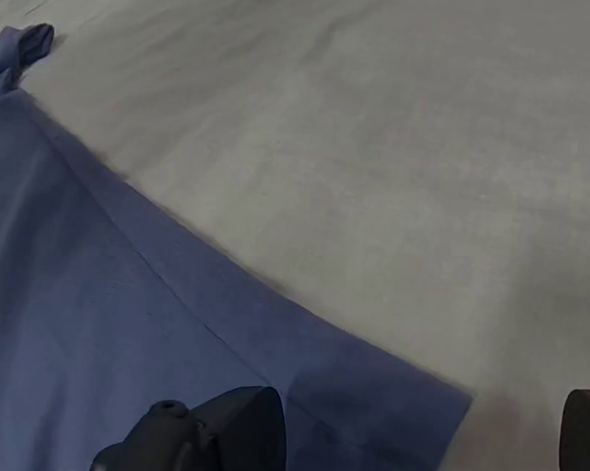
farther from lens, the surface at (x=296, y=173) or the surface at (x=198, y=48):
the surface at (x=198, y=48)
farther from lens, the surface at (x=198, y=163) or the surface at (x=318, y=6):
the surface at (x=318, y=6)
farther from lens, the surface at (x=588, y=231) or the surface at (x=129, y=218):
the surface at (x=129, y=218)
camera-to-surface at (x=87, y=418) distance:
181 millimeters
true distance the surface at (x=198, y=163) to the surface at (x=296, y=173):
52 millimeters
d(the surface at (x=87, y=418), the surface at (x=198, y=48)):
232 millimeters
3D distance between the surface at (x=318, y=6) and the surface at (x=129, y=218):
198 millimeters
